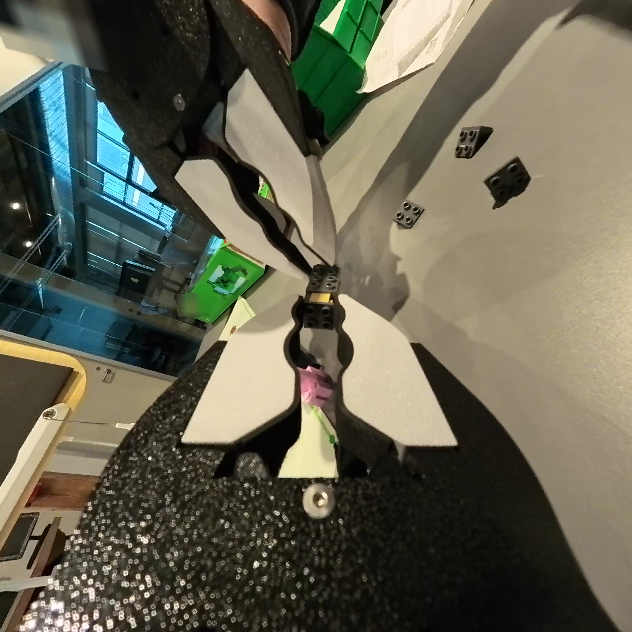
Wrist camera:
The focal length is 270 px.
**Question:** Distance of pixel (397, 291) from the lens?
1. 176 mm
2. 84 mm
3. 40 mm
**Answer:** 1

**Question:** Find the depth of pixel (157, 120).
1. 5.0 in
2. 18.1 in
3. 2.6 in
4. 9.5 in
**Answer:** 1

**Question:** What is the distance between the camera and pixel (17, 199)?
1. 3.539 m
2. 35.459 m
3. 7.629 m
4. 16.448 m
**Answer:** 1

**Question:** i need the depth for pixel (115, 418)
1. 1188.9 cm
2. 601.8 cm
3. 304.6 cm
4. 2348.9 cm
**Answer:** 3

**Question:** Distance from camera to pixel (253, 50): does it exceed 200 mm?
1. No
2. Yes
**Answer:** 1

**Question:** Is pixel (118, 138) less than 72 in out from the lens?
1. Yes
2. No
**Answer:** 2

